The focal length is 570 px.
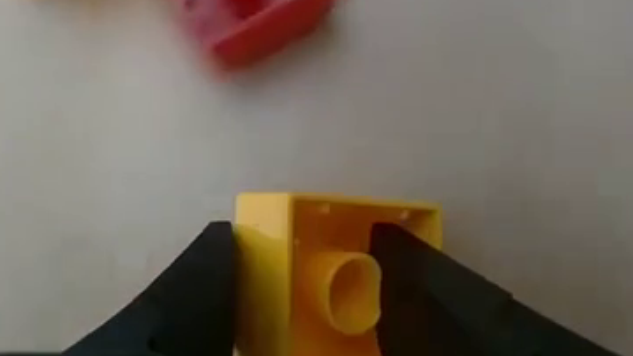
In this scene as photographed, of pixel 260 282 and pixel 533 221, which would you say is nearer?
pixel 260 282

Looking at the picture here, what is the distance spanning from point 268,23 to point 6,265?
7.8 cm

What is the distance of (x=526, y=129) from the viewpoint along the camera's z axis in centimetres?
12.5

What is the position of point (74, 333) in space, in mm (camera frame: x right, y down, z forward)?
(-53, 34, 119)

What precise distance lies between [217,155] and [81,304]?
44mm

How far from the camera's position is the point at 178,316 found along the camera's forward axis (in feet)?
0.221

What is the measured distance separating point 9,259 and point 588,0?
13.7cm

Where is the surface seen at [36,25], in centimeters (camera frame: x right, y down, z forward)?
(-6.5, -3.5, 12.3)

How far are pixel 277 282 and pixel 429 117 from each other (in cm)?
5.4

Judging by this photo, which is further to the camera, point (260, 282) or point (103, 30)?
point (103, 30)

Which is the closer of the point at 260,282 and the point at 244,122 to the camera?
the point at 260,282

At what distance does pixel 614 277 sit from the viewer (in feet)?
0.407

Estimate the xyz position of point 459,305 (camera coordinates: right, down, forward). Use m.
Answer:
(0.017, 0.016, 0.075)

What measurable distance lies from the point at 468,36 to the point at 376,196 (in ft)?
0.130

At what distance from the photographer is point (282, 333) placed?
88 mm

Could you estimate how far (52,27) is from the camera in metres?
0.123

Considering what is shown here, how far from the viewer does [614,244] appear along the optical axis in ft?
0.408

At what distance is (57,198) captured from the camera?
12.1cm

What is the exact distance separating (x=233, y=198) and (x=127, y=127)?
0.029 meters

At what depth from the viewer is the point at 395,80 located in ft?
0.411

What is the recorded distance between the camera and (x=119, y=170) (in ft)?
0.400
